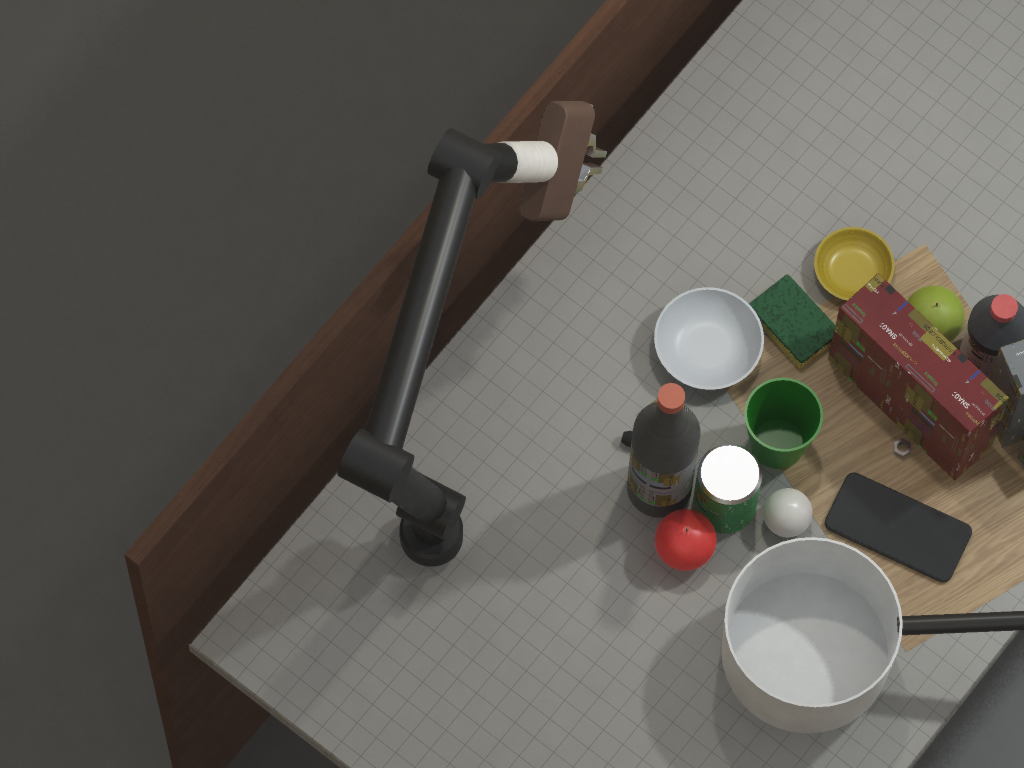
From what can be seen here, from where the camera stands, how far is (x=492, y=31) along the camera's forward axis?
19.972ft

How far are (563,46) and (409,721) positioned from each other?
4.834ft

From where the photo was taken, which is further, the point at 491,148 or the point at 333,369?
the point at 333,369

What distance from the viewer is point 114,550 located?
228.59 inches

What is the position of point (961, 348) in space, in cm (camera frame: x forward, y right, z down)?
(503.0, 52.6, -4.2)

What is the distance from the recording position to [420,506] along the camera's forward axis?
4700 millimetres

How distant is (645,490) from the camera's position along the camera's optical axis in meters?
4.919

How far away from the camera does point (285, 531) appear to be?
204.03 inches

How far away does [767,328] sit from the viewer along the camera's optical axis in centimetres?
505.9

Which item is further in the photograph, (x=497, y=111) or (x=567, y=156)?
(x=497, y=111)

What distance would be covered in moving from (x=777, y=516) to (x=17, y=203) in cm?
149.6

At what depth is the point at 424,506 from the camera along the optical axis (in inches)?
185.58

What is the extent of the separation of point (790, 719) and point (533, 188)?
671 millimetres

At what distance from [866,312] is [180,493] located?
2.663 feet

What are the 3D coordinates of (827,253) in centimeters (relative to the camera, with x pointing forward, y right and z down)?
(510.0, 37.4, -15.5)

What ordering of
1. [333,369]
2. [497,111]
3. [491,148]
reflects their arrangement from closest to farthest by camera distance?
[491,148] → [333,369] → [497,111]

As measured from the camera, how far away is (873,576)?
4.880 m
